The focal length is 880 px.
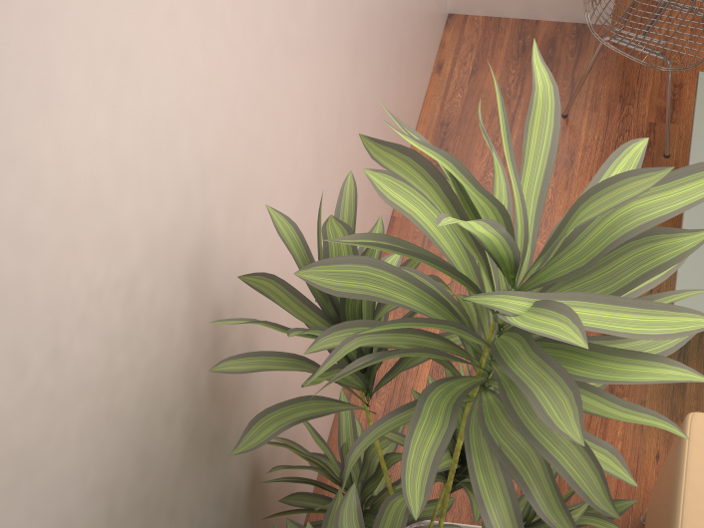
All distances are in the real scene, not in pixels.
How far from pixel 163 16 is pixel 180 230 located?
403mm

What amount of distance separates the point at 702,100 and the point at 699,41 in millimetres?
1016

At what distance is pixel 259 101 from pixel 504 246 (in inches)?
42.5

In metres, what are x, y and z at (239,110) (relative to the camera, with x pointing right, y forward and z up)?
(-0.24, 1.97, 0.33)

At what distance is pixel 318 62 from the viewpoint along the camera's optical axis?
2433mm

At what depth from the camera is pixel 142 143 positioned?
5.21 ft

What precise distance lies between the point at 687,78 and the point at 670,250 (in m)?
2.79

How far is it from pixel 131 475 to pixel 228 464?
50cm

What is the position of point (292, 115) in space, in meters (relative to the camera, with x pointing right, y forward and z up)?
(-0.15, 2.29, 0.38)

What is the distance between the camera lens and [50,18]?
1.30 m

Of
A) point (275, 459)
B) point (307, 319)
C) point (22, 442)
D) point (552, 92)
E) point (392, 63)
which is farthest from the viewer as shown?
point (392, 63)

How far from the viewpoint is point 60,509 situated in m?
1.46

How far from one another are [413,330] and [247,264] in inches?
32.2

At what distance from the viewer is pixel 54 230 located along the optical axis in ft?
4.48

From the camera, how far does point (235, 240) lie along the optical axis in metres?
2.04

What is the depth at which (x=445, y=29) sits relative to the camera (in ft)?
13.1

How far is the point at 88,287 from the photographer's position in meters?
1.47

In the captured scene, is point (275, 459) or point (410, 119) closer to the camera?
point (275, 459)

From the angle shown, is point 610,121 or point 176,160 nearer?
point 176,160

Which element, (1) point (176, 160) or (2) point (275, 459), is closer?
(1) point (176, 160)

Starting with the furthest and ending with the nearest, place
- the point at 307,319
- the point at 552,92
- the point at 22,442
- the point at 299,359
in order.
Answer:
the point at 299,359
the point at 307,319
the point at 22,442
the point at 552,92

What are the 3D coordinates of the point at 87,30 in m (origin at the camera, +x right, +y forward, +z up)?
(-0.40, 1.39, 0.35)

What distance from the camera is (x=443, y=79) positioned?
383cm
